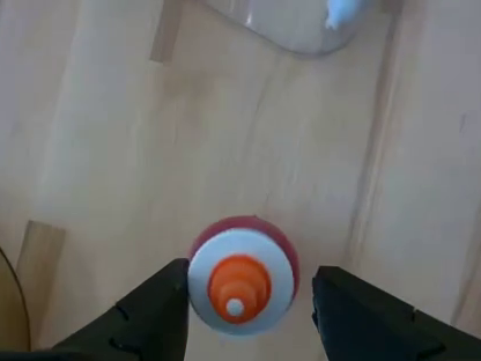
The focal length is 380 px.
Question: Distance of the orange-capped food coloring bottle at (242,288) from the gripper fingertips in centimeters?
Answer: 1.8 cm

